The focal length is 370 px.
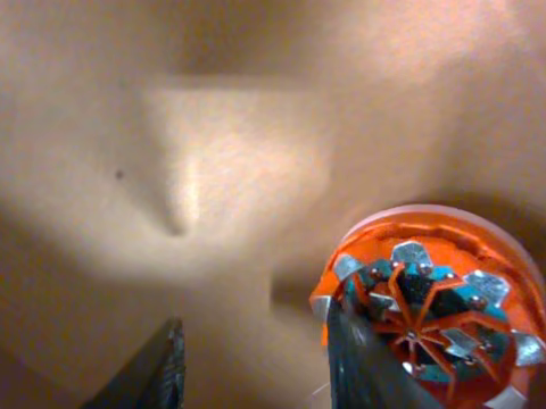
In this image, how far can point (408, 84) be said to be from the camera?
0.098 m

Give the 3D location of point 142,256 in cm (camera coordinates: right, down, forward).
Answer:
(-4.1, 1.6, 11.2)

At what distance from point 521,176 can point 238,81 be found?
0.276 feet

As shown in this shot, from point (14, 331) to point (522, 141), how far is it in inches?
6.67

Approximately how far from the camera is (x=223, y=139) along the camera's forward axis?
0.099 m

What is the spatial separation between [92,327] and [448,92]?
13.1 centimetres

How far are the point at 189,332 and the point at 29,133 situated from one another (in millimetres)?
80

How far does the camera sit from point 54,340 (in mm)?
122

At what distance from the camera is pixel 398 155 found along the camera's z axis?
10.6 cm

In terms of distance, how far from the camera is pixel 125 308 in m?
0.119

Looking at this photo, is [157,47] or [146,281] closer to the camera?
[157,47]

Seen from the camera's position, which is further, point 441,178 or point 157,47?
point 441,178

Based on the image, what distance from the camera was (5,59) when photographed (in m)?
0.086

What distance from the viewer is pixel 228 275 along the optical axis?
11.7 cm

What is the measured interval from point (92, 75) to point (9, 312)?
0.086 metres

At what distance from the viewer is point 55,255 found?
0.109 m

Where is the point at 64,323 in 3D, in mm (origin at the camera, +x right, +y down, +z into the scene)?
(-71, 41, 119)

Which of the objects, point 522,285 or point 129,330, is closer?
point 522,285

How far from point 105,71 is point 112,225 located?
44 millimetres

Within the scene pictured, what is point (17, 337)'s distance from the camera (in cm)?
12.0

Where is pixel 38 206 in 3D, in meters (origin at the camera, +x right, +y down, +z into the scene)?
(-0.069, 0.000, 0.102)
